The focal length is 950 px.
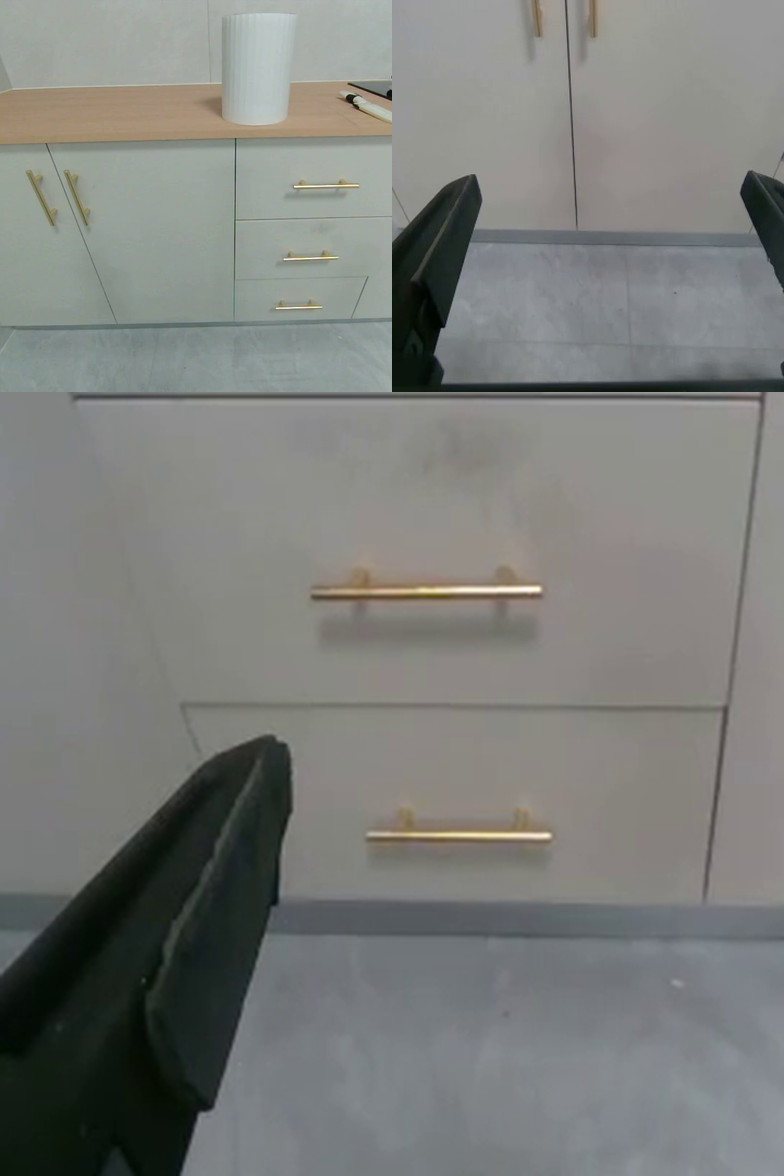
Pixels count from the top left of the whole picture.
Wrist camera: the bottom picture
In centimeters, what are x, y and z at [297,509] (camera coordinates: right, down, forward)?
(-5.8, -17.6, 62.6)

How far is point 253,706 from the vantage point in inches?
29.77

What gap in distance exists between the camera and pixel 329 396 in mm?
570

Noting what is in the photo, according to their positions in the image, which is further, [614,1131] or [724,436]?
[614,1131]

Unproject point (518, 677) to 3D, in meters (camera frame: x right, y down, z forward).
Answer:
(0.093, -0.078, 0.690)

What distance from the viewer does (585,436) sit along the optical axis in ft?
1.823

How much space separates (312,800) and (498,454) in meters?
0.352

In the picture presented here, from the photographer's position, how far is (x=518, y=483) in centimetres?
58.4

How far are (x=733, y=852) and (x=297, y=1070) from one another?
0.438 meters

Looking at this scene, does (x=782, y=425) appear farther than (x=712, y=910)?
No

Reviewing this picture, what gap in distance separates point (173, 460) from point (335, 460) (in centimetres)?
10.1

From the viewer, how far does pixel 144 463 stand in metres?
0.624

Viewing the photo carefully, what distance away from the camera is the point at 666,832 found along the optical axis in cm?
78.3

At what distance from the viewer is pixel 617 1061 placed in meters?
0.806

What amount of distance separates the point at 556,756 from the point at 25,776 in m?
0.451

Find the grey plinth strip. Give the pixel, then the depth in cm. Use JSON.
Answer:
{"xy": [590, 919], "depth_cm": 88.6}

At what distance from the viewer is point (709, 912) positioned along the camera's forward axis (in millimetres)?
866

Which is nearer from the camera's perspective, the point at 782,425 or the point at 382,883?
the point at 782,425
